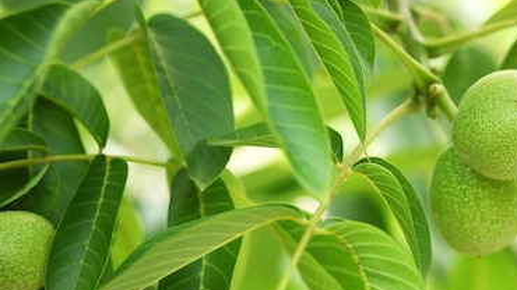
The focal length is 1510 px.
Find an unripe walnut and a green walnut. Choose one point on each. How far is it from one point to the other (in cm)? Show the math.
Unripe walnut: pixel (475, 207), depth ≈ 58.2 cm
Green walnut: pixel (507, 123), depth ≈ 54.7 cm
Gap across the image ≈ 3.2 cm
Depth gap = 58.2 - 54.7 = 3.5 cm
Straight-line distance = √(gap across the image² + depth gap²) = √(3.2² + 3.5²) = 4.7 cm
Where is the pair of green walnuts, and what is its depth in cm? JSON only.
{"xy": [493, 159], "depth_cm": 55.7}
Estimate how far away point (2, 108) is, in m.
0.49
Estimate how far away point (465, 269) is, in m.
0.81
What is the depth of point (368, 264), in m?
0.53
